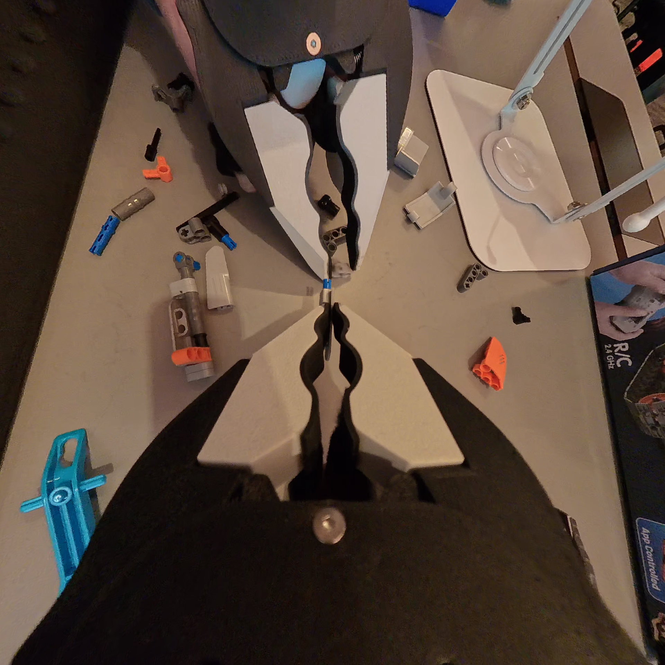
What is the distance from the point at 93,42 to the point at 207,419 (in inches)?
9.63

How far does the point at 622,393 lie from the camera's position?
0.248 meters

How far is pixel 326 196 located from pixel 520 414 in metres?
0.228

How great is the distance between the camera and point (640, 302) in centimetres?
24.8

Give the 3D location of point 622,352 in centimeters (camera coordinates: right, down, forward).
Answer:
(26.2, 1.8, 25.2)

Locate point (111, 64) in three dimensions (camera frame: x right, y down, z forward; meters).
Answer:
(-0.141, -0.170, 0.178)

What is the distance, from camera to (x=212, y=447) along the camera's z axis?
67 mm

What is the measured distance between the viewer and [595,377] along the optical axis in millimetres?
262

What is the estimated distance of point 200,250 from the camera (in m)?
0.174

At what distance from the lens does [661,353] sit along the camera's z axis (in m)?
0.229

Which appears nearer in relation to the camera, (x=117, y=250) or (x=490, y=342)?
(x=117, y=250)

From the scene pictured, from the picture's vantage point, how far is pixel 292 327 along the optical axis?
4.33 inches

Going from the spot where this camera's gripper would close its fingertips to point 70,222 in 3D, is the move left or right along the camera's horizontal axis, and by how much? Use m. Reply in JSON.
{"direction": "left", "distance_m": 0.145}

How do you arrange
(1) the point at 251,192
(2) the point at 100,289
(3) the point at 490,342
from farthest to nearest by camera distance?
(3) the point at 490,342
(1) the point at 251,192
(2) the point at 100,289

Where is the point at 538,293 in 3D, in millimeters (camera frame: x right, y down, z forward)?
(196, -37, 265)

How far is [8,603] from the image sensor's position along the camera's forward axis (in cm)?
11.5

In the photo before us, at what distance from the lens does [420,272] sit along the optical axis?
226 millimetres

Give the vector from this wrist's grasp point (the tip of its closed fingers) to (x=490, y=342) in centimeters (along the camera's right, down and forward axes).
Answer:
(12.6, 2.3, 7.0)

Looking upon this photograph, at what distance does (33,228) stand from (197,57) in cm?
11.3

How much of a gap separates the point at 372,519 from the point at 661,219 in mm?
579

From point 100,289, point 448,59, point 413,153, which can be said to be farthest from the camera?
point 448,59

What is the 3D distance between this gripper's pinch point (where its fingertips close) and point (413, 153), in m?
0.189

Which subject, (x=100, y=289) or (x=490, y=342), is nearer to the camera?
(x=100, y=289)

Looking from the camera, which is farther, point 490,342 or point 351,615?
point 490,342

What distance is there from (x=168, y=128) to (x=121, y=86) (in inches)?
1.47

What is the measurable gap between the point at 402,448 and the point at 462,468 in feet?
0.045

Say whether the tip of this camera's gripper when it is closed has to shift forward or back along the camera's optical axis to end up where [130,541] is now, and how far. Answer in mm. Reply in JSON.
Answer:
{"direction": "back", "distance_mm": 102}
